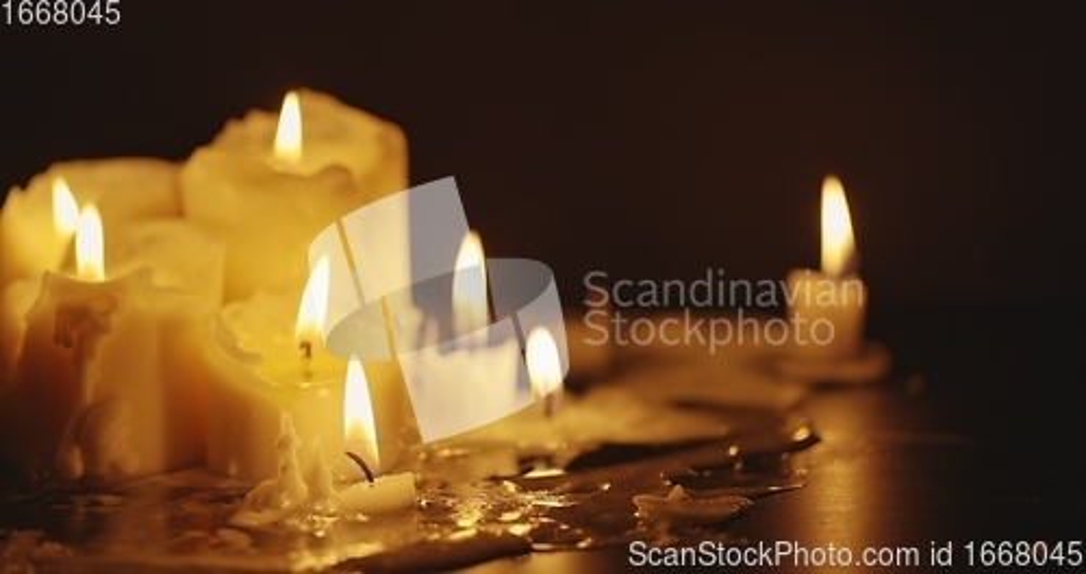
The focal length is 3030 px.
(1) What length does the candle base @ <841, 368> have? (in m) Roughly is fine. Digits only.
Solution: 0.04
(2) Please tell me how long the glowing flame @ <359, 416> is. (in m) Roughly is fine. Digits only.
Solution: 0.03
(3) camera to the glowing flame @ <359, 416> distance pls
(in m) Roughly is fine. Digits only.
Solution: 0.87
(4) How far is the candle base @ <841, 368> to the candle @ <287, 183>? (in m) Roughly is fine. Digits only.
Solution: 0.23
